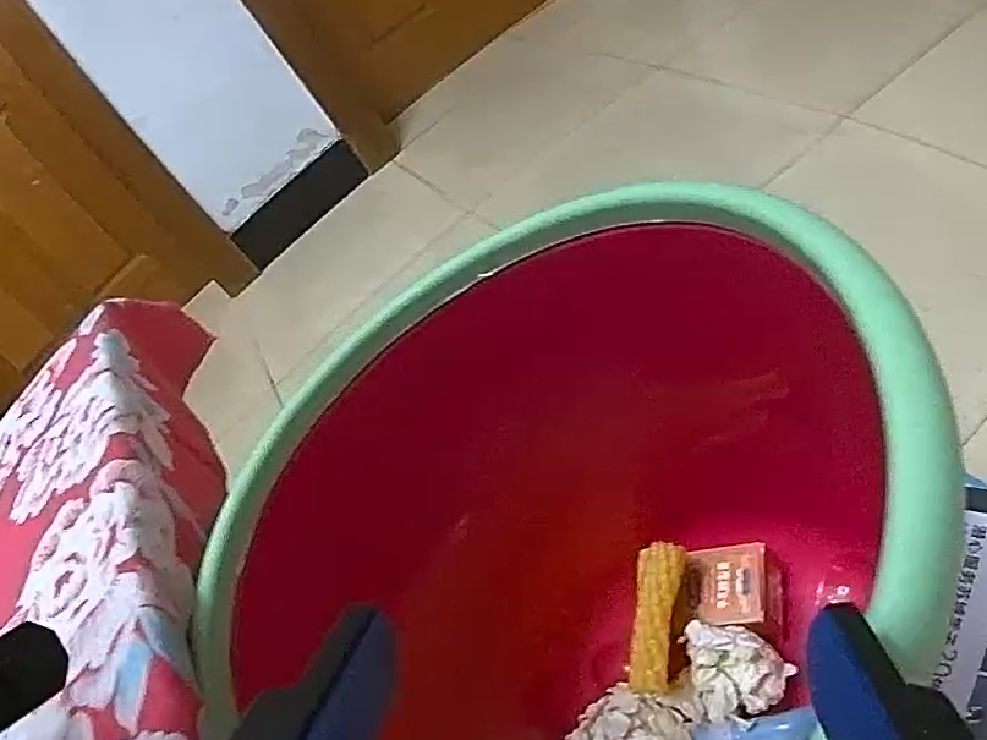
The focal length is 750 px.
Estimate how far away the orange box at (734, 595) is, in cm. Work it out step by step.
True size ≈ 4.6 cm
Edge pixels: (693, 600), (781, 590)
Size in the image = √((781 - 693)² + (600 - 590)²) = 89 px
Distance = focal length × true size / size in the image = 750 × 4.6 / 89 = 38.8 cm
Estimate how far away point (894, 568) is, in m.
0.13
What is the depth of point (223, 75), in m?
1.38
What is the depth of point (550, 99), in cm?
153.9
